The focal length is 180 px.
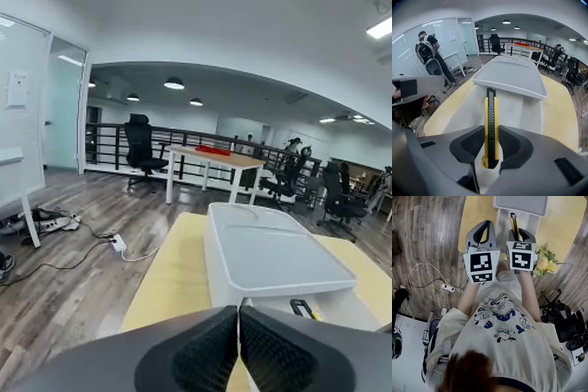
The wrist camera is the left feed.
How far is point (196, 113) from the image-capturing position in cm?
440.3

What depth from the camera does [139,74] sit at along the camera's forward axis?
4252mm

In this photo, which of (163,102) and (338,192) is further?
(163,102)

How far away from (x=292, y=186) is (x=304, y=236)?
2462 mm

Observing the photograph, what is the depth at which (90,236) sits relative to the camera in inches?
60.03

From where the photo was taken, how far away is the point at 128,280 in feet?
3.628

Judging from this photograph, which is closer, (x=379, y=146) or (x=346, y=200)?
(x=346, y=200)

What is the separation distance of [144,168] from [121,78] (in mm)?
3429

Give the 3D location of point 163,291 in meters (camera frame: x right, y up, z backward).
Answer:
(-0.055, -0.144, -0.255)

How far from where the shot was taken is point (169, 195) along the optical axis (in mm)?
2310

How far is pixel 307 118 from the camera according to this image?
3970 millimetres

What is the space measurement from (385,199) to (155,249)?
6.300m

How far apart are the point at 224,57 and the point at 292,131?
2.659 meters

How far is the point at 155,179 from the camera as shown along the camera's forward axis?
3.329 meters

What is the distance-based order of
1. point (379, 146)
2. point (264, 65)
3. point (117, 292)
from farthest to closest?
point (379, 146) → point (264, 65) → point (117, 292)

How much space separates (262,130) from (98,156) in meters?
3.879

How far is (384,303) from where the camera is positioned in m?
0.192

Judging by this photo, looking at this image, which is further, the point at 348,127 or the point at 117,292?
the point at 348,127

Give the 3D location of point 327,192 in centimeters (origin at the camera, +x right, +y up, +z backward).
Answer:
(187.9, 9.6, -214.0)

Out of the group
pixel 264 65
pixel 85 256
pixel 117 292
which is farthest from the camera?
pixel 264 65

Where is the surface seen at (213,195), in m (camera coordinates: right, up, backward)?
(0.272, 0.013, -2.899)

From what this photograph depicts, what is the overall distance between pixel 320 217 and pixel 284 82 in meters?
2.386

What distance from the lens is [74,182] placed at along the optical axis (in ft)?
9.448
